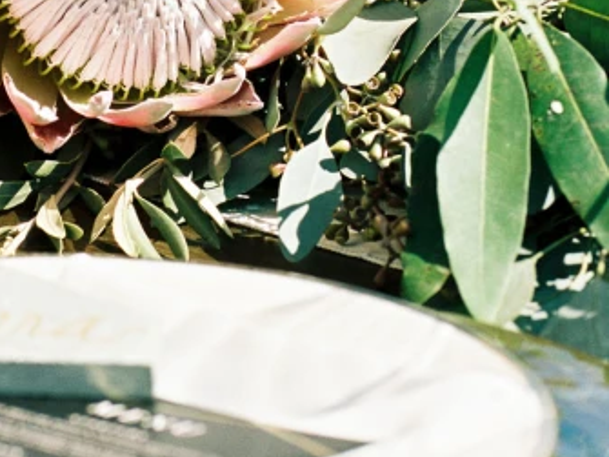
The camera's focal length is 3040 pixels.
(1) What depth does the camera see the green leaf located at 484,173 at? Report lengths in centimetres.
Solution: 88.3 centimetres
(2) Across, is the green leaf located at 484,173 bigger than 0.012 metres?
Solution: yep
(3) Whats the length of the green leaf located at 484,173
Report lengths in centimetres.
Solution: 8.3 centimetres
